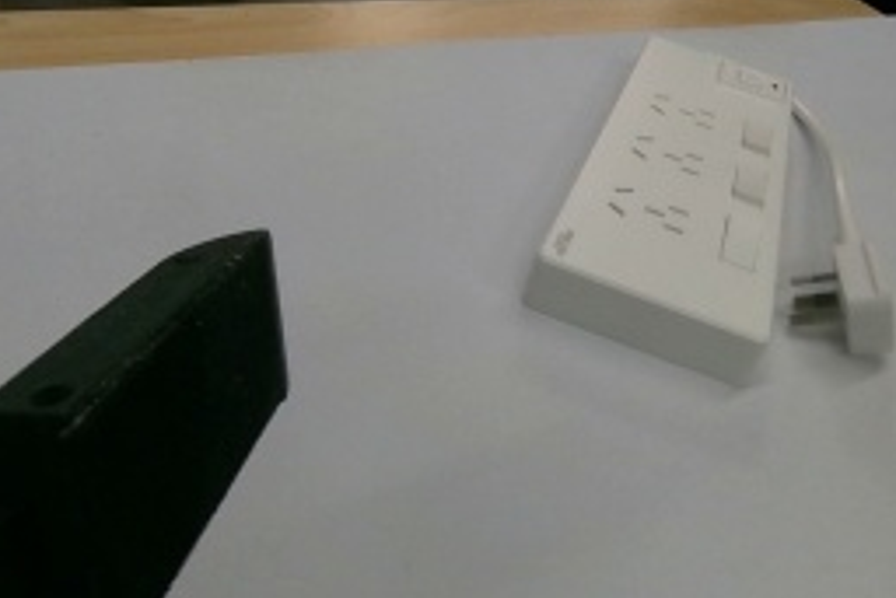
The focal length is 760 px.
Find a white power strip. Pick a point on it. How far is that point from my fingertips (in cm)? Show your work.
Where the fingertips would meet: at (608, 264), depth ≈ 11.4 cm
White power strip: at (659, 257), depth ≈ 27.9 cm
Ahead = object depth - fingertip depth = 27.9 - 11.4 = 16.5 cm
Right of the fingertips ≈ 3.3 cm
Down from the fingertips ≈ 0.8 cm
Distance = sqrt(ahead^2 + right^2 + down^2) = sqrt(16.5^2 + 3.3^2 + 0.8^2) = 16.8 cm
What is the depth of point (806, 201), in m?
0.376
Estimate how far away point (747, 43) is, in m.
0.514
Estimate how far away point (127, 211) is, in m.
0.276
